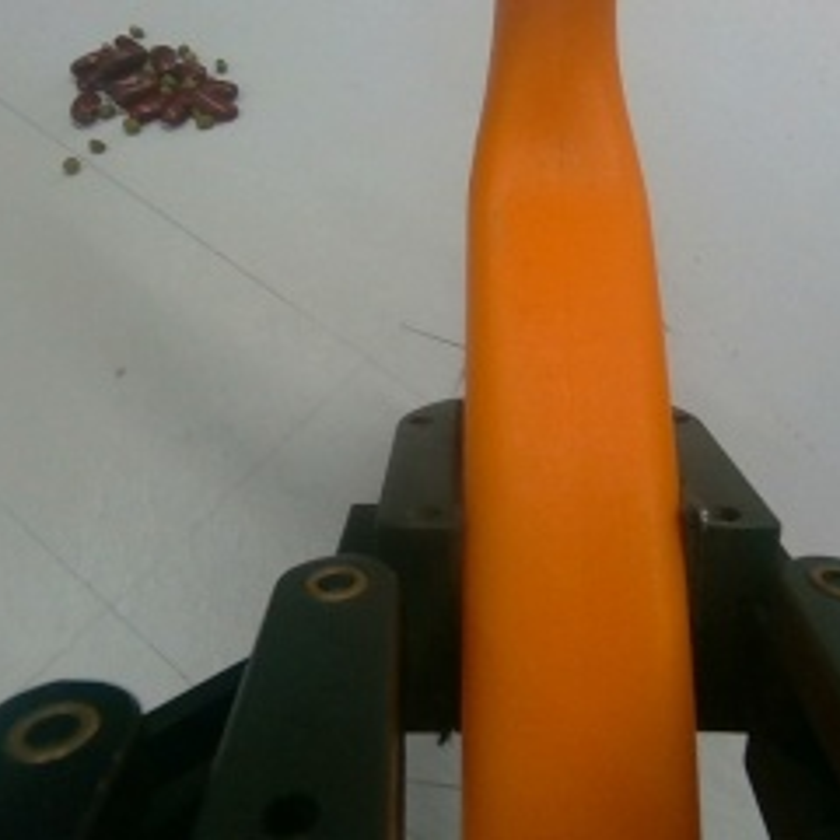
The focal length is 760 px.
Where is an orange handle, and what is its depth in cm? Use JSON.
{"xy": [575, 705], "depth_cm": 7.2}
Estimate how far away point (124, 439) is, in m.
0.202
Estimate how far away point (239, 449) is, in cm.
20.2
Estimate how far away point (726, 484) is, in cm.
8.5
